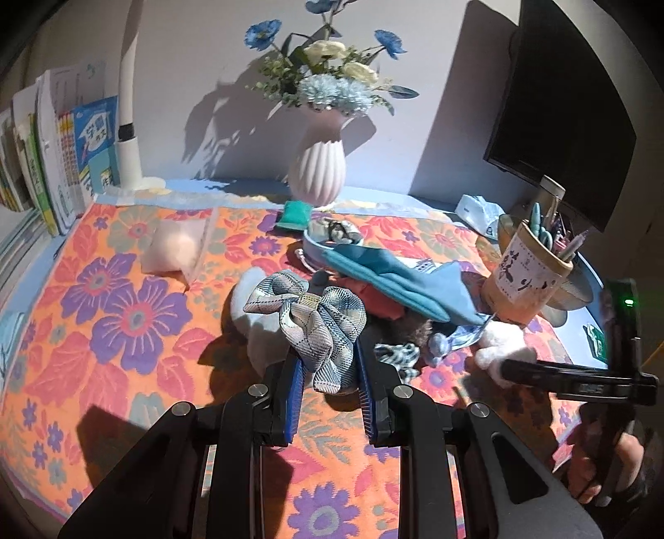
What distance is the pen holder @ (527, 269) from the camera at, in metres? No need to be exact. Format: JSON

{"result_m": 0.24}

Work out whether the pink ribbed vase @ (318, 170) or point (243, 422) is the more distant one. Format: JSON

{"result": "pink ribbed vase @ (318, 170)"}

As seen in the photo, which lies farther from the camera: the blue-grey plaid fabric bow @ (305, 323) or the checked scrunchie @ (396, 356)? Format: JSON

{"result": "checked scrunchie"}

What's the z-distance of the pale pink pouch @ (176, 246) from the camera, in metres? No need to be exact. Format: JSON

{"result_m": 0.23}

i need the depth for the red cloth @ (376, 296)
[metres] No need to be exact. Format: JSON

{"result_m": 0.19}

